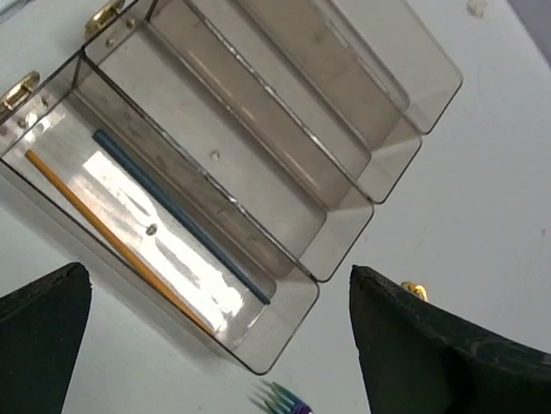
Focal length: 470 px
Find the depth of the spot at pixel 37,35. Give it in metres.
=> That's 0.318 m.
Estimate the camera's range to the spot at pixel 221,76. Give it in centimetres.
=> Its depth is about 38.2 cm.
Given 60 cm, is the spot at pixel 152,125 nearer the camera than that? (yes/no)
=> Yes.
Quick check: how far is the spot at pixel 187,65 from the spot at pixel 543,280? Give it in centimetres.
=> ~46.2 cm
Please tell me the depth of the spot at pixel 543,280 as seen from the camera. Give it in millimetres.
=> It's roughly 556 mm from the lens.
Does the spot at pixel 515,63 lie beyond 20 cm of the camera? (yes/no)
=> Yes.
